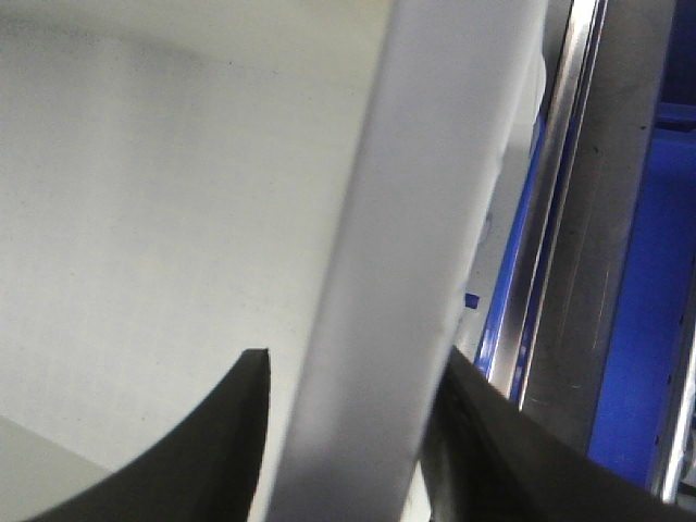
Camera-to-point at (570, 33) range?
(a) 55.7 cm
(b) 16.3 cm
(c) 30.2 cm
c
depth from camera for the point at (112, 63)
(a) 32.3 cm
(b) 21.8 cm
a
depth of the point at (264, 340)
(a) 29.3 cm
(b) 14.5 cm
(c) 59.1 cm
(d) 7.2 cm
a
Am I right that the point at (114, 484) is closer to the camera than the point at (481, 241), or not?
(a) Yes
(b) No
a
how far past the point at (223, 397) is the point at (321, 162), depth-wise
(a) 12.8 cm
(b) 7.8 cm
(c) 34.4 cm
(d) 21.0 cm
d
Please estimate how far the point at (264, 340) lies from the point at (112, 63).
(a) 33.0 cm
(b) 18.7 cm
b
